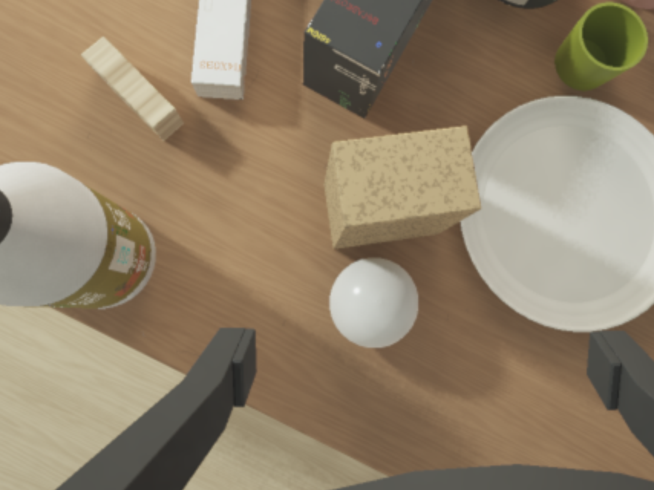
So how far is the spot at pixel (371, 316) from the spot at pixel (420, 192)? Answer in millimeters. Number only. 94
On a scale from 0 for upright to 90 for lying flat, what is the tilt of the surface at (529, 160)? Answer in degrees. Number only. 90
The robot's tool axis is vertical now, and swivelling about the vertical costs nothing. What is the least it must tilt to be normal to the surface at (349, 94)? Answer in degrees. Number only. 90
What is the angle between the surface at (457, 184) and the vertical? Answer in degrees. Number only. 90
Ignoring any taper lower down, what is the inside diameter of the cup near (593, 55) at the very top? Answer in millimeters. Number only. 45
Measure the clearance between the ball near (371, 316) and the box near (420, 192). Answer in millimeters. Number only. 11
